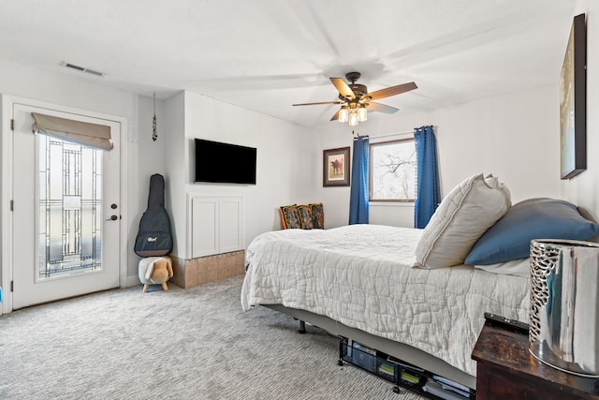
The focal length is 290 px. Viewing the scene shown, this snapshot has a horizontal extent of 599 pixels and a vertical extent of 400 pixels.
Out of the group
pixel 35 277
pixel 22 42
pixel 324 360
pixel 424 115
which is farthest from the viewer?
pixel 424 115

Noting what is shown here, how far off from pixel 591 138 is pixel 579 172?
1.49 ft

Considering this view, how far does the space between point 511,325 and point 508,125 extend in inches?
147

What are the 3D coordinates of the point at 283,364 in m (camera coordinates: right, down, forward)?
(-0.11, 1.14, 2.00)

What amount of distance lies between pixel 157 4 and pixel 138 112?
2211 millimetres

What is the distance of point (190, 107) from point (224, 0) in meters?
2.03

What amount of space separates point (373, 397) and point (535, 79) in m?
3.80

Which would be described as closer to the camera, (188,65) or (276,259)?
(276,259)

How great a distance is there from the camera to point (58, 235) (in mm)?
3283

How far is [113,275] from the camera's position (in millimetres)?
3713

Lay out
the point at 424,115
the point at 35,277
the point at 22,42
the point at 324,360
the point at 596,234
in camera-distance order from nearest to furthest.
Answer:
the point at 596,234 < the point at 324,360 < the point at 22,42 < the point at 35,277 < the point at 424,115

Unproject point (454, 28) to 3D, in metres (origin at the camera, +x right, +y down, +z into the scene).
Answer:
(1.26, -1.39, 2.34)

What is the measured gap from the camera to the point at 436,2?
204cm

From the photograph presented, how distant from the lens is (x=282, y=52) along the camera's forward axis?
9.03 ft

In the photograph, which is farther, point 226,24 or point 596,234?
point 226,24

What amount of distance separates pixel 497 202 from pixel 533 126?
288 cm

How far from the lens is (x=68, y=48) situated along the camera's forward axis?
106 inches

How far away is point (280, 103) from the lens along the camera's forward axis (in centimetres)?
428

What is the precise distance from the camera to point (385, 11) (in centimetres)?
214

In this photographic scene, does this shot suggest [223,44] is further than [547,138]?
No

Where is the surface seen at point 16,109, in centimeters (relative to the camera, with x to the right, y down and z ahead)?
(-296, -95, 301)

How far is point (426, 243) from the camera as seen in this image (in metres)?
1.62

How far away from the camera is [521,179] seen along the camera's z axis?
374 centimetres
